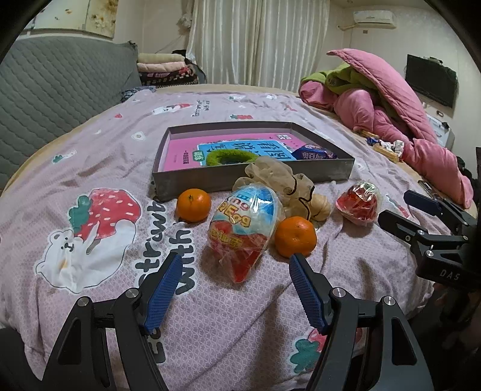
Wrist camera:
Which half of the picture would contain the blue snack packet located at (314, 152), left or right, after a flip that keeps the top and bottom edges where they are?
left

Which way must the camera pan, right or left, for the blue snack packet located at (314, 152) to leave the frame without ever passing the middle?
left

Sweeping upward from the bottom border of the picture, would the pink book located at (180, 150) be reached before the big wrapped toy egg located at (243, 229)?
no

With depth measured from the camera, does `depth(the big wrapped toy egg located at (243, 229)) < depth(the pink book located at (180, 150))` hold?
yes

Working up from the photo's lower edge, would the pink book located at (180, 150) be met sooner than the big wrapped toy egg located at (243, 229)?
no

